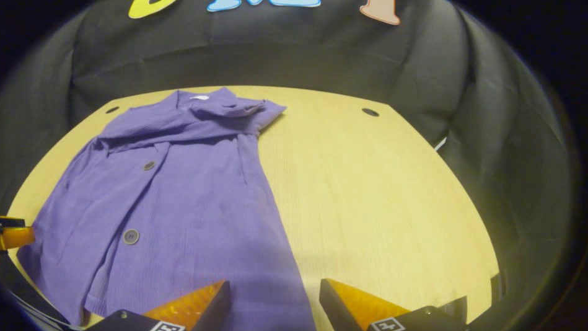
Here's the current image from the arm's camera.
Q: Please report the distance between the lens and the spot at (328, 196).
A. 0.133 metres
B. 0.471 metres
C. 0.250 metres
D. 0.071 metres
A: C. 0.250 metres
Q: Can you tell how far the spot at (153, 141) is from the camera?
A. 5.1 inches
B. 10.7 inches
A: B. 10.7 inches
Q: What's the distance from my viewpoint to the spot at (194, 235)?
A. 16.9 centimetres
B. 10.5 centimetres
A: A. 16.9 centimetres
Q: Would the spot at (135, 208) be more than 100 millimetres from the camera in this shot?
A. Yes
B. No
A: A. Yes
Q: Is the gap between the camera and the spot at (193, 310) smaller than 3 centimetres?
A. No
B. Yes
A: A. No
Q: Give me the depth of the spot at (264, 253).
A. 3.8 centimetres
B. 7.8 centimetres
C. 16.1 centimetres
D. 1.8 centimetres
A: C. 16.1 centimetres
